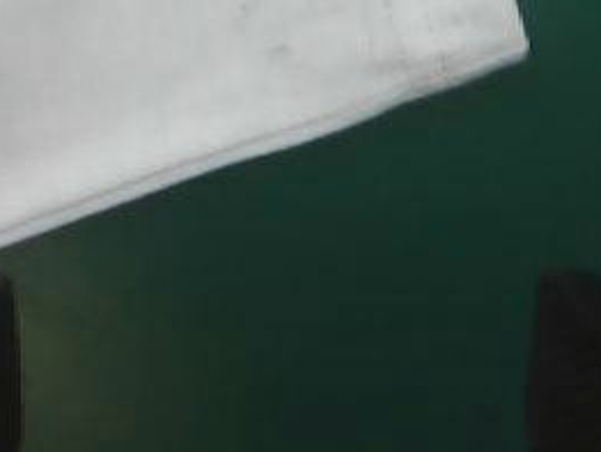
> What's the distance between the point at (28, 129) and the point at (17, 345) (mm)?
92
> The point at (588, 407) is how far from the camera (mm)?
105
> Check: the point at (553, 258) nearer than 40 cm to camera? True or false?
True.
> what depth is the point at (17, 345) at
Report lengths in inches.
4.7
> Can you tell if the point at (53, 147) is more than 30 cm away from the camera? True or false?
False.
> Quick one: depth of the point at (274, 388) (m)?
0.228
